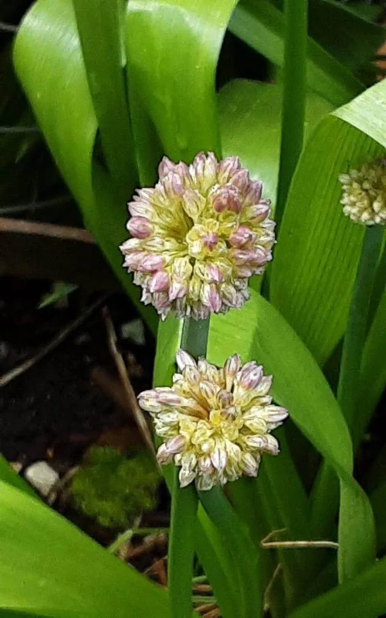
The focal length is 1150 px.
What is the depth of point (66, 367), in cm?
49.0
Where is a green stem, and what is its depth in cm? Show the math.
Location: (348, 374)
Opposite edges: (318, 532), (376, 226)
Apparent span = √((376 - 318)² + (532 - 226)²) = 311 px
Real span ≈ 8.8 cm
Distance = focal length · real span / apparent span = 1150 · 8.8 / 311 = 32.5 cm
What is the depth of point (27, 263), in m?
0.47
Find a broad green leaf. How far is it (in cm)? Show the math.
Location: (299, 401)
Opposite edges: (230, 314), (373, 548)
Apparent span = √((373 - 230)² + (548 - 314)²) = 274 px
Real span ≈ 7.4 cm
Distance = focal length · real span / apparent span = 1150 · 7.4 / 274 = 31.1 cm
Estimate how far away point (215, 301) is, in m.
0.23
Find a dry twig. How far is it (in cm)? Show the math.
Location: (128, 383)
Opposite edges: (104, 309), (154, 455)
Apparent span = √((154 - 104)² + (455 - 309)²) = 154 px
Real span ≈ 6.2 cm
Distance = focal length · real span / apparent span = 1150 · 6.2 / 154 = 46.3 cm
